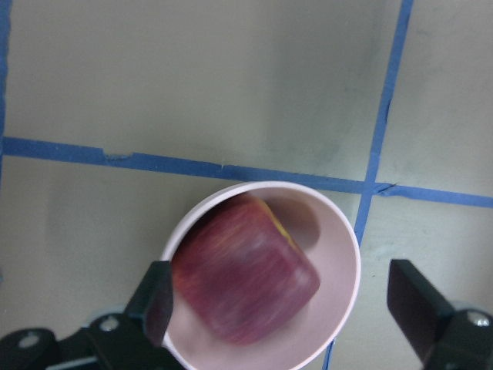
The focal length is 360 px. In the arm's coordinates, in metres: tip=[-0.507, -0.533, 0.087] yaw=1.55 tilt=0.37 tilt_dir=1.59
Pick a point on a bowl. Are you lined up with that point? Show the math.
Bowl: at (320, 229)
Going straight down, the gripper lands at: (247, 240)
Offset right in the image ≈ 0.055 m
Offset up in the image ≈ -0.006 m, after correcting for the viewing angle (in raw pixels, the point is above the landing spot)
Image right, in the arm's axes = (cos(yaw), sin(yaw)) = (cos(1.55), sin(1.55)) = (0.021, 1.000)
Image up, in the arm's axes = (-sin(yaw), cos(yaw)) = (-1.000, 0.021)
Move = offset right · image right + offset up · image up = 0.055 · (0.021, 1.000) + (-0.006) · (-1.000, 0.021) = (0.007, 0.055) m
New position = tip + move = (-0.507, -0.533) + (0.007, 0.055) = (-0.500, -0.478) m
Length of the move = √(0.007² + 0.055²) = 0.055 m
Lined up (within 0.02 m)? 0.055 ≥ 0.02, so no
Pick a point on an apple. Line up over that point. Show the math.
Apple: at (243, 275)
Going straight down, the gripper lands at: (247, 240)
Offset right in the image ≈ -0.004 m
Offset up in the image ≈ -0.019 m
Image right, in the arm's axes = (cos(yaw), sin(yaw)) = (cos(1.55), sin(1.55)) = (0.021, 1.000)
Image up, in the arm's axes = (-sin(yaw), cos(yaw)) = (-1.000, 0.021)
Move = offset right · image right + offset up · image up = -0.004 · (0.021, 1.000) + (-0.019) · (-1.000, 0.021) = (0.019, -0.004) m
New position = tip + move = (-0.507, -0.533) + (0.019, -0.004) = (-0.488, -0.537) m
Length of the move = √(0.019² + (-0.004)²) = 0.019 m
Lined up before the move (within 0.02 m)? 0.019 < 0.02, so yes
